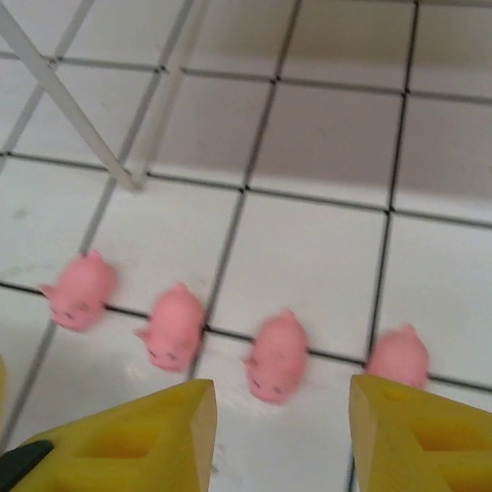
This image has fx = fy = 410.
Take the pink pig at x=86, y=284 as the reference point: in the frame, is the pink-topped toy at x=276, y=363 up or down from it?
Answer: down
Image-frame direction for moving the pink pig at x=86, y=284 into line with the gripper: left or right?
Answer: right
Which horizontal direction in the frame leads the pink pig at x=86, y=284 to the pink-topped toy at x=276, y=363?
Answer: right
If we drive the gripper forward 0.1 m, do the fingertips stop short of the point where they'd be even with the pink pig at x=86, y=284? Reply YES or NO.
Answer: YES
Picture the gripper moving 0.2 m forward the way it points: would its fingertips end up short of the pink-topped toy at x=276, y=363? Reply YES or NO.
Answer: NO
